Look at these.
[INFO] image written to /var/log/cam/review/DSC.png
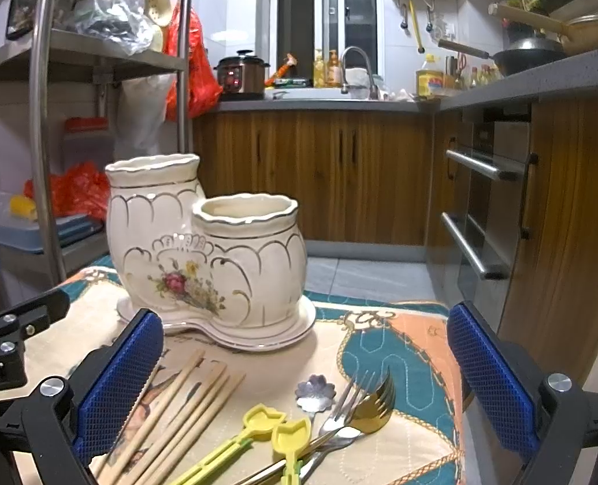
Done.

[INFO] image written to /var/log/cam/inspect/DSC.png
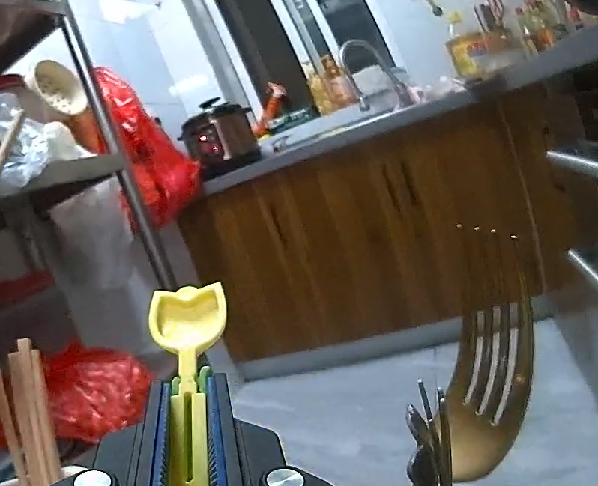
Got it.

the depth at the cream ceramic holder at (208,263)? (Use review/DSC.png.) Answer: 24.4 centimetres.
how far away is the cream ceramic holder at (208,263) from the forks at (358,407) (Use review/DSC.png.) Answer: 13.9 centimetres.
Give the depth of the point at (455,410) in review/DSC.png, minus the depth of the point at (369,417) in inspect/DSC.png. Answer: -106.0 centimetres.
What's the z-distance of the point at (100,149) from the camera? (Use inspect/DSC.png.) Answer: 121.4 centimetres.
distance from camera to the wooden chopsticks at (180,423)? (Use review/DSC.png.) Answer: 20.0 centimetres.
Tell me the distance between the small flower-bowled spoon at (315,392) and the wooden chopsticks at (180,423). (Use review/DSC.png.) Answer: 9.3 centimetres.
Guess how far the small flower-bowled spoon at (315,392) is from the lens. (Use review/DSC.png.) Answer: 22.9 centimetres.
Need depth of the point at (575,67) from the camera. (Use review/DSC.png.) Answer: 29.4 centimetres.
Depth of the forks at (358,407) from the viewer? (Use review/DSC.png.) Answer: 19.8 centimetres.
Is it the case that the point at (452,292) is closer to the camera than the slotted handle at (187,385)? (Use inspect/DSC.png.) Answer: No.
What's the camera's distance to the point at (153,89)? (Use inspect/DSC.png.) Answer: 178.5 centimetres.
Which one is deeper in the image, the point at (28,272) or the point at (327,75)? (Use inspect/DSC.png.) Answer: The point at (327,75).
